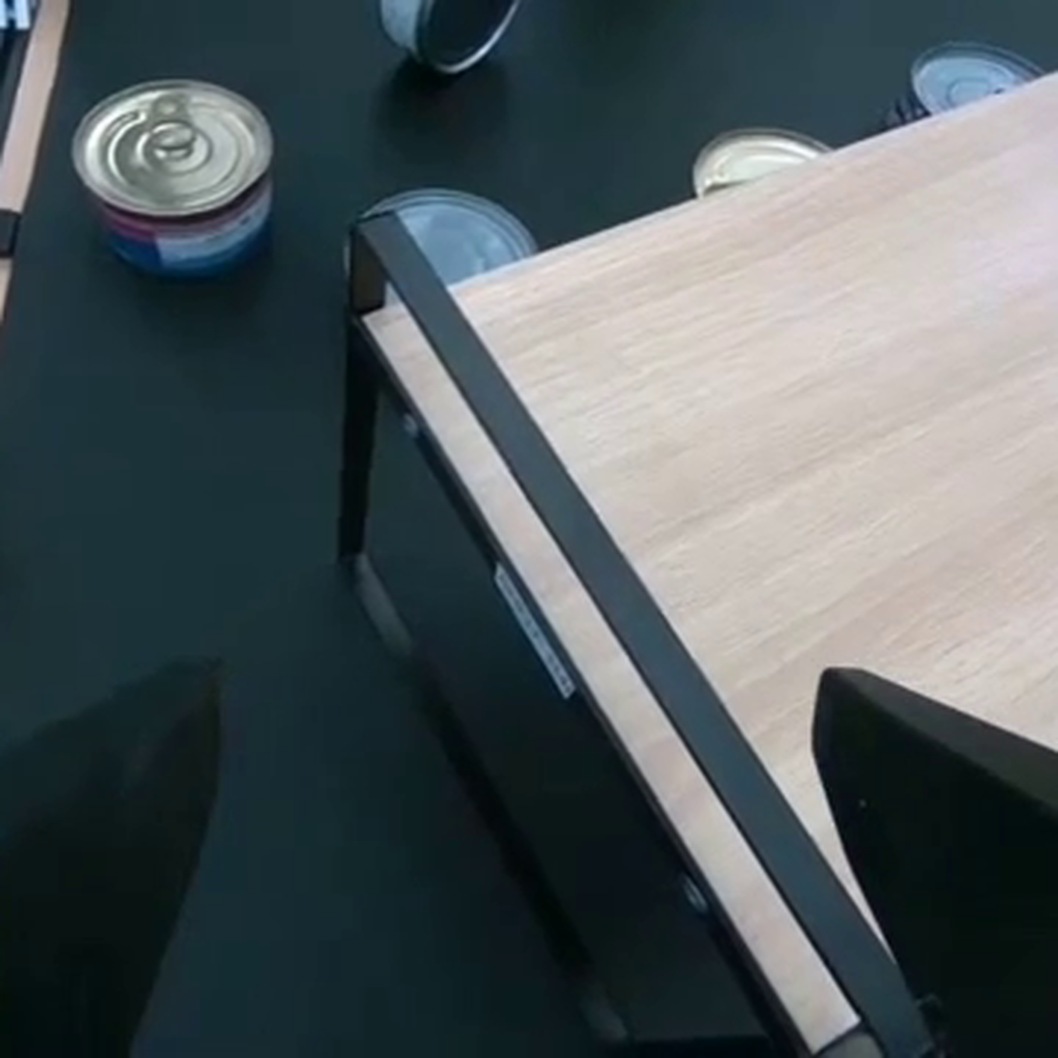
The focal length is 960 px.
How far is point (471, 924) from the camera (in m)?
0.325
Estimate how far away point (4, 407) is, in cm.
40.5
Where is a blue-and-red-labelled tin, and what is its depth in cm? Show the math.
Pixel: (171, 136)
Edge pixels: (173, 83), (173, 274)
Span in pixels = 274 - 83 = 191 px
Physical span ≈ 9.1 cm
Depth = focal length · physical span / span in pixels = 960 · 9.1 / 191 = 45.7 cm
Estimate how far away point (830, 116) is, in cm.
53.3
